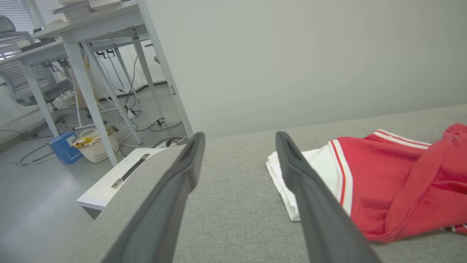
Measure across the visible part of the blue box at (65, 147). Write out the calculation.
True size ≈ 20.9 cm
Edge pixels: (59, 135), (74, 162)
Size in the image = √((74 − 59)² + (162 − 135)²) = 31 px
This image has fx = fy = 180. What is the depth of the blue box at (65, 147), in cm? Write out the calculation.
Distance = focal length × true size ÷ size in the image = 180 × 20.9 ÷ 31 = 121.4 cm
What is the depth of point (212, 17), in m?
0.498
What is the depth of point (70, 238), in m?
0.686
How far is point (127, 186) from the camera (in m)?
0.368
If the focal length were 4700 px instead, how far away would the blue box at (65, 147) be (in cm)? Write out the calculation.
Distance = focal length × true size ÷ size in the image = 4700 × 20.9 ÷ 31 = 3168.7 cm
